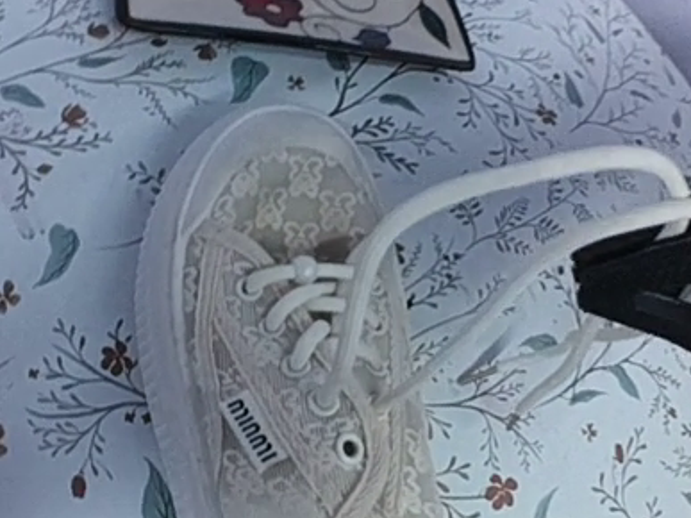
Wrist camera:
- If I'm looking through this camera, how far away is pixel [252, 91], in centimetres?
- 29.3 cm
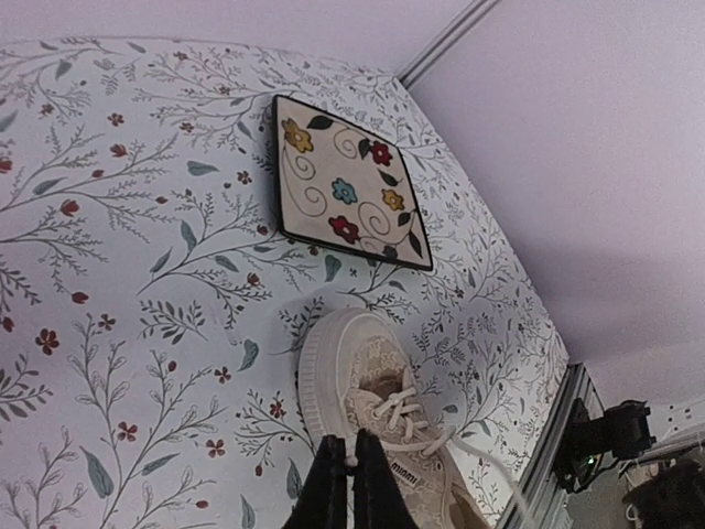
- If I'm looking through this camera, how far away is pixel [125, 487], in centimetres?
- 17.7 cm
